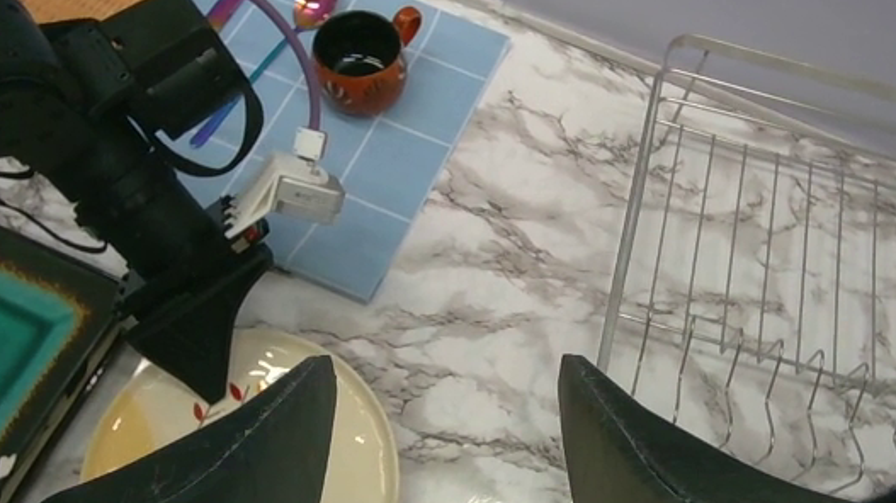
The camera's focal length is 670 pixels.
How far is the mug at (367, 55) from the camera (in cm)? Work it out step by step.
Real size ≈ 8.6 cm
Endpoints: (367, 12), (367, 114)
Size in pixels = 114 − 12 = 102 px
Distance = focal length × real size / size in pixels = 670 × 8.6 / 102 = 56.5 cm
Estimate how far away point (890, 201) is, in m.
0.607
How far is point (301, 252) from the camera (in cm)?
53.5
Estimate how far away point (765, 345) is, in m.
0.542
